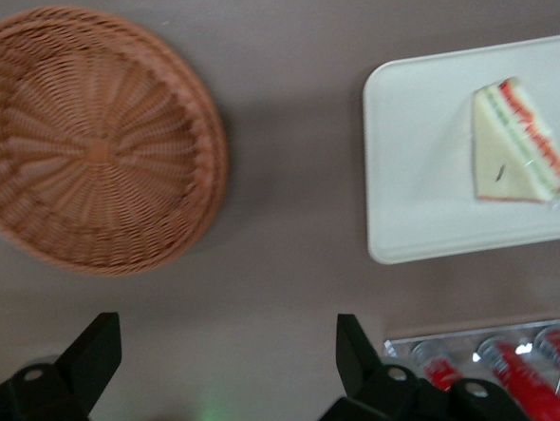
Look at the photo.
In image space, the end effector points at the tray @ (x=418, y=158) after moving up.
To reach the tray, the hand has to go right.
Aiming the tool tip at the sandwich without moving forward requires 0.291 metres to the right and 0.074 metres up.
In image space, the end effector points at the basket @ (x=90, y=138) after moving up.
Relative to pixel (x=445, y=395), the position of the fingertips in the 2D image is higher.
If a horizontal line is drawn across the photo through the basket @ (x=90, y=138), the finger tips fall below it.
